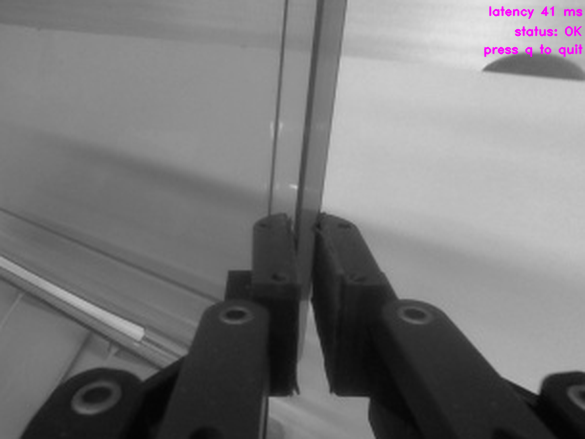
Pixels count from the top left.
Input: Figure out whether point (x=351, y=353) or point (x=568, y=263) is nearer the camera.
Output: That would be point (x=351, y=353).
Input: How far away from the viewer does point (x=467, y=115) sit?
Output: Somewhere near 18.7 centimetres.
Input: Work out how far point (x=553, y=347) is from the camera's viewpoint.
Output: The depth is 13.8 centimetres.
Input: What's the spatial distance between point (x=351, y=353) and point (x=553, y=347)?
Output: The distance is about 9.2 centimetres.
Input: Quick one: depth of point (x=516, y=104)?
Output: About 18.5 centimetres.
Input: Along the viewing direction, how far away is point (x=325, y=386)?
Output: Around 14.7 centimetres.
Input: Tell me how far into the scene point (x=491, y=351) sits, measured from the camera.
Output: Depth: 14.1 centimetres.
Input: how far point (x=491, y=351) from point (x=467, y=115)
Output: Looks like 10.0 centimetres.
